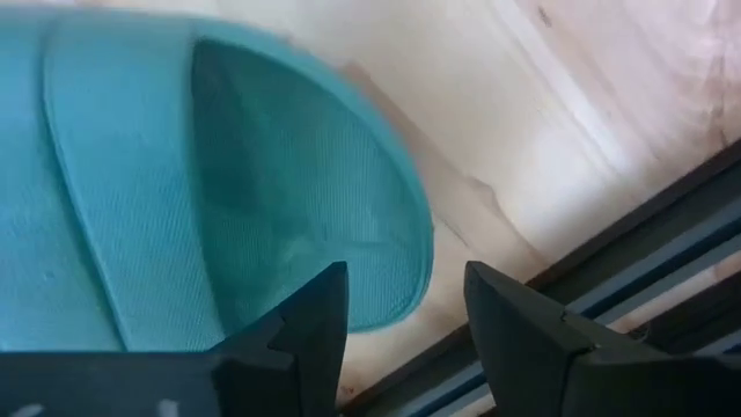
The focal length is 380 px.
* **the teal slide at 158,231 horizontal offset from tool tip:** 6.0 cm to the left
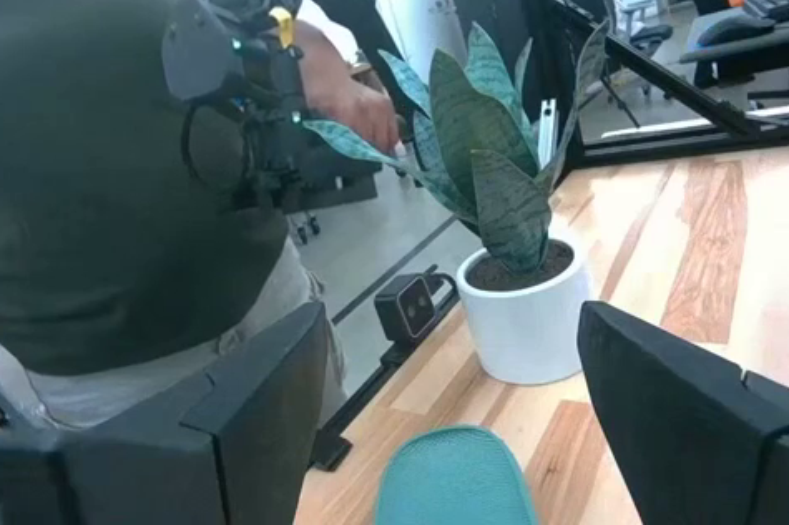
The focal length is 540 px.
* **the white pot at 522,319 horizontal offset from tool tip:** 6.8 cm to the right
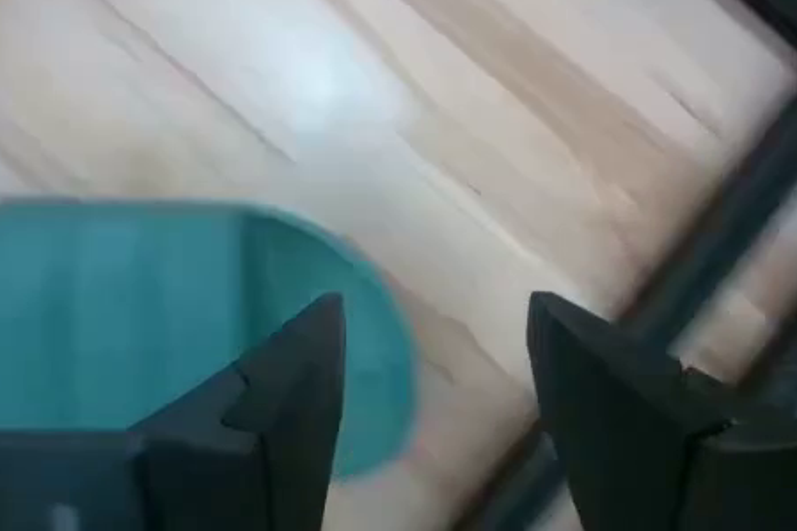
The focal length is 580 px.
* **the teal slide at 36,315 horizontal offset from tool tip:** 13.8 cm to the left
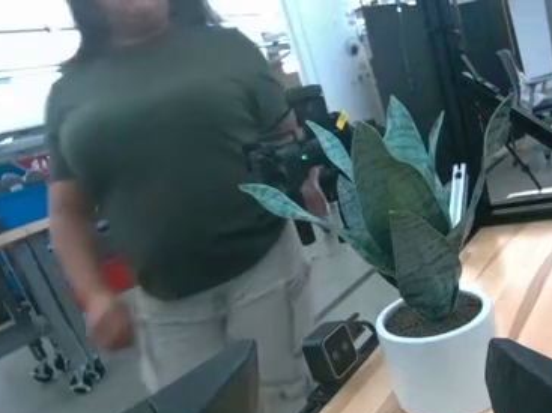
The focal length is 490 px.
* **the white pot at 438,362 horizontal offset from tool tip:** 7.0 cm to the right
